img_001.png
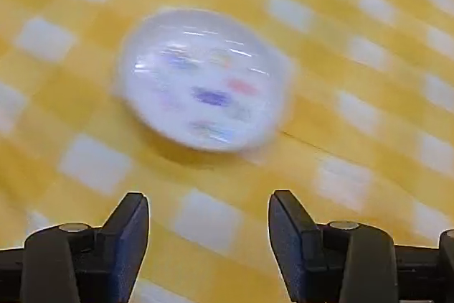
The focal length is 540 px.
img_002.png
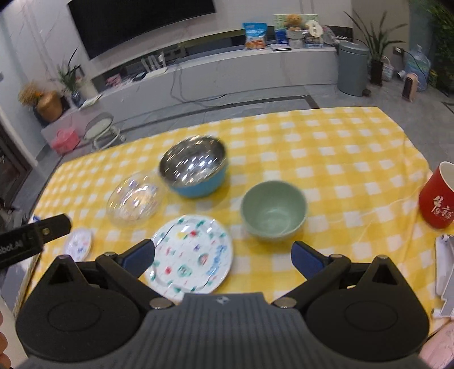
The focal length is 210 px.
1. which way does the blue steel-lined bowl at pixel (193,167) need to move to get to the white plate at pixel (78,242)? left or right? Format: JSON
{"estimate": "left"}
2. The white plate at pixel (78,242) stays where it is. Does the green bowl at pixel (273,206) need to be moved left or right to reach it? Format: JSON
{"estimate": "left"}
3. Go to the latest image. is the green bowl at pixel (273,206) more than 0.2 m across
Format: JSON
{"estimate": false}
